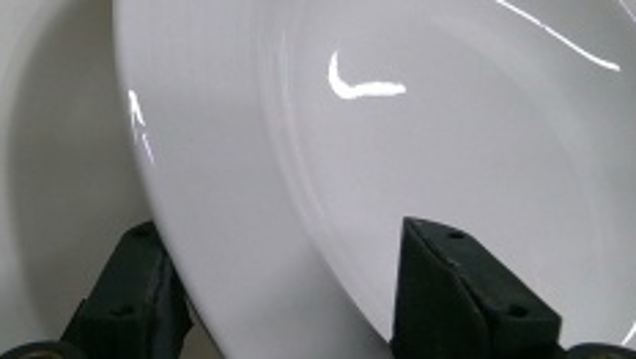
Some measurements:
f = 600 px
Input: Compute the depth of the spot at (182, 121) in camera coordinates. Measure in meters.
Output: 0.091 m.
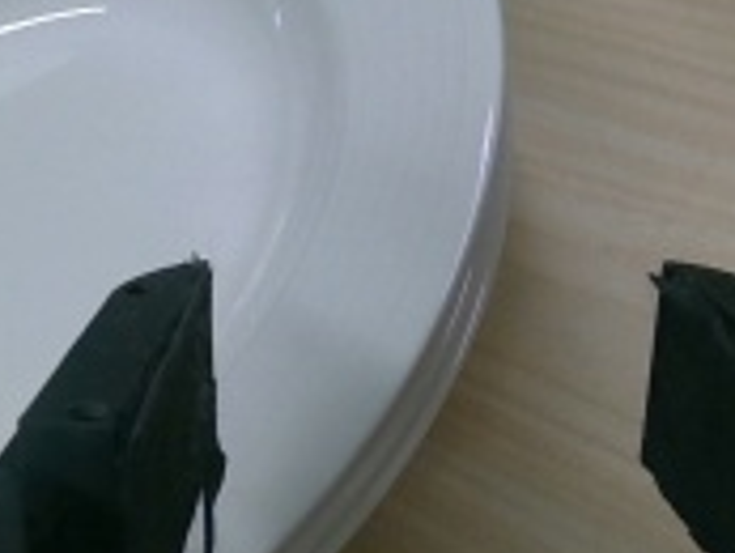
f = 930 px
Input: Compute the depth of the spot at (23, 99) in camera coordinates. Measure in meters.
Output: 0.223 m.
